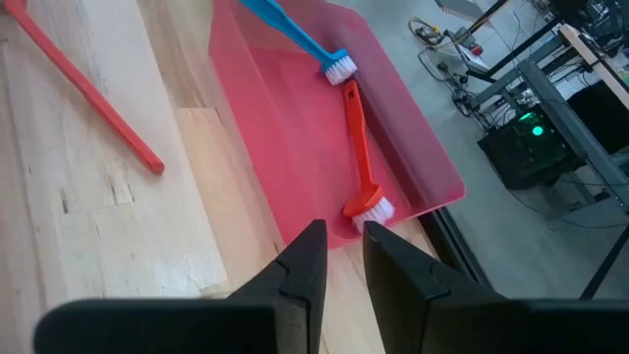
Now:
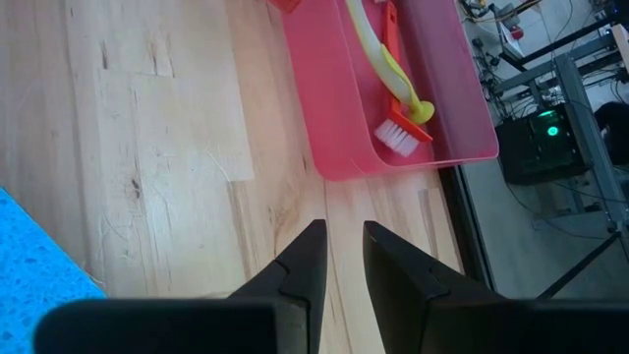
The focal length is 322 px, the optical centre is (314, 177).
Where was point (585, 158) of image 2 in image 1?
[576, 150]
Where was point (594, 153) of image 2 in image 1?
[583, 144]
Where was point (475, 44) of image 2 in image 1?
[441, 68]
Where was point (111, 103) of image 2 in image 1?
[74, 245]
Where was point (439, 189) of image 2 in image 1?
[422, 233]
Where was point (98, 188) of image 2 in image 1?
hidden
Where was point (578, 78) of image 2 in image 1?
[545, 78]
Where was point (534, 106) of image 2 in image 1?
[512, 112]
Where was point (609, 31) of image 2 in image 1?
[559, 31]
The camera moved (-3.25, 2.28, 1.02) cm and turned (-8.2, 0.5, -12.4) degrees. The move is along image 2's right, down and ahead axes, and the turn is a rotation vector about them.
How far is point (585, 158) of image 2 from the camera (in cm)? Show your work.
In image 1: (576, 150)
Lens distortion: small
Corrected for the turn = (576, 150) rotated by (8.2, -0.5, 12.4) degrees = (579, 161)
Parallax in x = 579 - 585 = -6 px, too small to triangulate
Depth ≈ 210.0 cm
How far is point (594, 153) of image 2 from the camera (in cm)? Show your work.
In image 1: (583, 144)
Lens distortion: small
Corrected for the turn = (583, 144) rotated by (8.2, -0.5, 12.4) degrees = (587, 157)
Parallax in x = 587 - 594 = -7 px, too small to triangulate
Depth ≈ 210.8 cm
